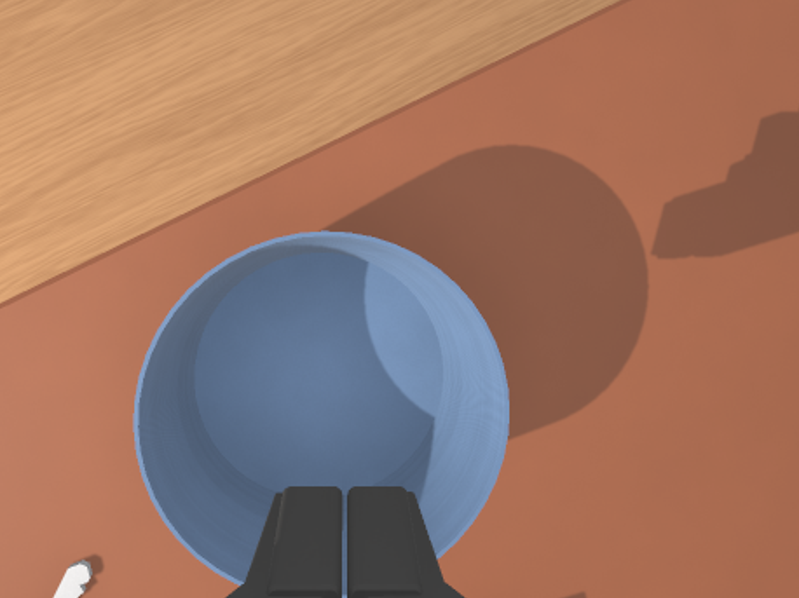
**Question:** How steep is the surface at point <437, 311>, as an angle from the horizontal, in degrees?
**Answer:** 82 degrees

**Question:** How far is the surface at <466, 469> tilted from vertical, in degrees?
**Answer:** 6 degrees

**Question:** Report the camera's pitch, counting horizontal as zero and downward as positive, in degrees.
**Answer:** 78 degrees

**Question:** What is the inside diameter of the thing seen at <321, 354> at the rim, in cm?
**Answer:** 10 cm

